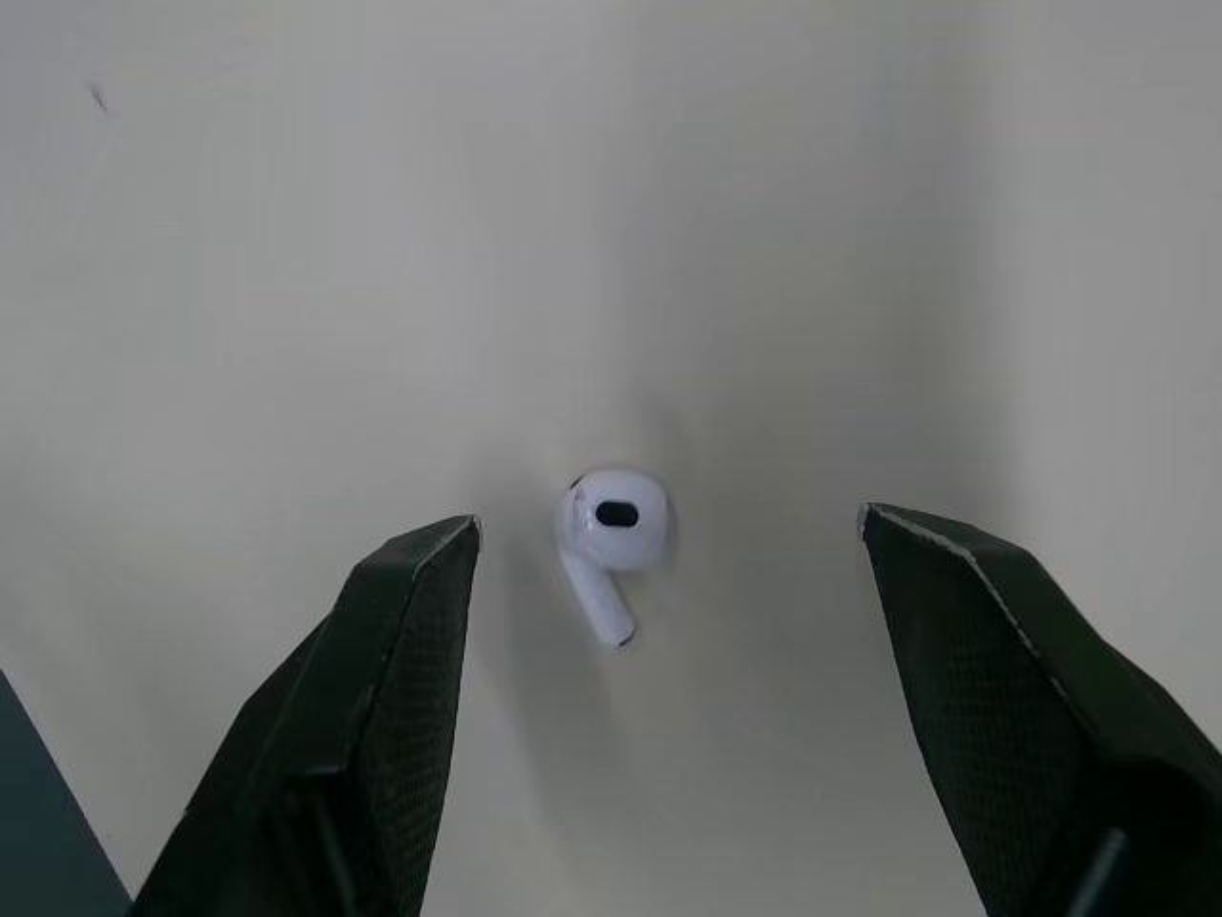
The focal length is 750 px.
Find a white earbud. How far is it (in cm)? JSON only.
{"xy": [613, 514], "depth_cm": 11.1}
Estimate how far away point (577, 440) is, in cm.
11.3
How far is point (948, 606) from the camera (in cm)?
7.7
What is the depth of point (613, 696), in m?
0.123
